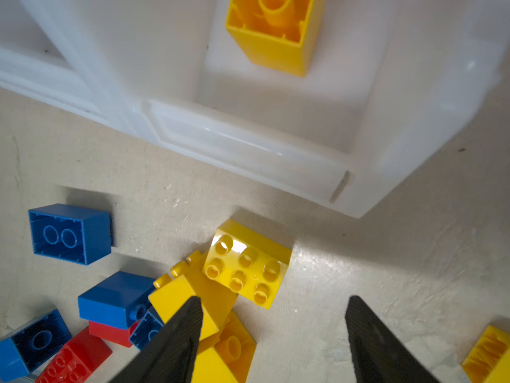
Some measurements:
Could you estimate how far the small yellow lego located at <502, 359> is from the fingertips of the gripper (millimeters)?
130 millimetres
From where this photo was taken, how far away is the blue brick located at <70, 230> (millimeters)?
150 millimetres
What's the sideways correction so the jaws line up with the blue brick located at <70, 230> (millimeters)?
141 millimetres to the left
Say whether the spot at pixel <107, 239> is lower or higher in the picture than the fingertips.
higher
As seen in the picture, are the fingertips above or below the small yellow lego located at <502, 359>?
above
